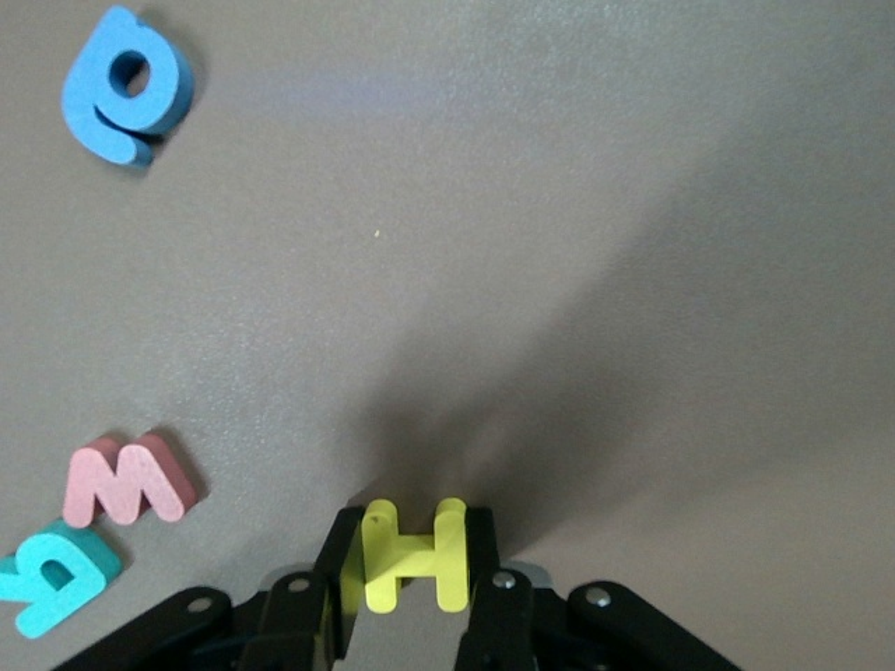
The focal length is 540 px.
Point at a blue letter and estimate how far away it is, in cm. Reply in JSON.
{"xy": [101, 112], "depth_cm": 13.2}
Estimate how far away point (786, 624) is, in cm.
16.0
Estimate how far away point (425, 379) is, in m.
0.15
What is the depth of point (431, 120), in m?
0.14
